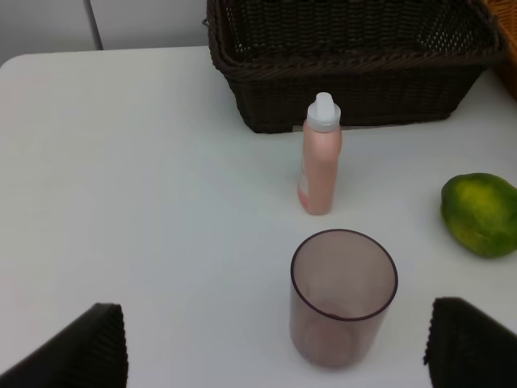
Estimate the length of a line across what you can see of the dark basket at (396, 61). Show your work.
Real span: about 26.6 cm
Edges: (216, 66), (489, 66)
Apparent span = 489 - 216 = 273 px
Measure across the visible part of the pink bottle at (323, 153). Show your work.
Real span: about 3.1 cm
Edges: (303, 152), (338, 155)
Apparent span = sqrt((338 - 303)^2 + (155 - 152)^2) = 35 px
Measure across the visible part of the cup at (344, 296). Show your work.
Real span: about 10.3 cm
Edges: (343, 366), (345, 230)
Apparent span = sqrt((345 - 343)^2 + (366 - 230)^2) = 136 px
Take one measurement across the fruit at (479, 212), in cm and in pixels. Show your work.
Real span: about 7.1 cm
Edges: (479, 173), (479, 254)
Apparent span = 254 - 173 = 81 px
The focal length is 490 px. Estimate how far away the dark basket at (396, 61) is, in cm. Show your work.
Distance from the camera = focal length * real span / apparent span = 490 * 26.6 / 273 = 47.7 cm
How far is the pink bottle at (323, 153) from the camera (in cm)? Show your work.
Distance from the camera = focal length * real span / apparent span = 490 * 3.1 / 35 = 43.4 cm
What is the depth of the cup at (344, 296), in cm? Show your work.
Distance from the camera = focal length * real span / apparent span = 490 * 10.3 / 136 = 37.1 cm
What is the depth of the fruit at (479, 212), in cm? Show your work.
Distance from the camera = focal length * real span / apparent span = 490 * 7.1 / 81 = 43.0 cm
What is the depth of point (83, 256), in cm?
43.8
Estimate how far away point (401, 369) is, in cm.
37.6
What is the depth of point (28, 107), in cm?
56.9
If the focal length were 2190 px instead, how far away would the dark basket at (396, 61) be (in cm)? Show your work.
Distance from the camera = focal length * real span / apparent span = 2190 * 26.6 / 273 = 213.4 cm
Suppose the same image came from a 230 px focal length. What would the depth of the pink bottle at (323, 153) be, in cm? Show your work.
Distance from the camera = focal length * real span / apparent span = 230 * 3.1 / 35 = 20.4 cm
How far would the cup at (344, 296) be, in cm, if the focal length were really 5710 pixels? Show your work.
Distance from the camera = focal length * real span / apparent span = 5710 * 10.3 / 136 = 432.4 cm
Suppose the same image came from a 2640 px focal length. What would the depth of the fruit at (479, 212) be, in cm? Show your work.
Distance from the camera = focal length * real span / apparent span = 2640 * 7.1 / 81 = 231.4 cm
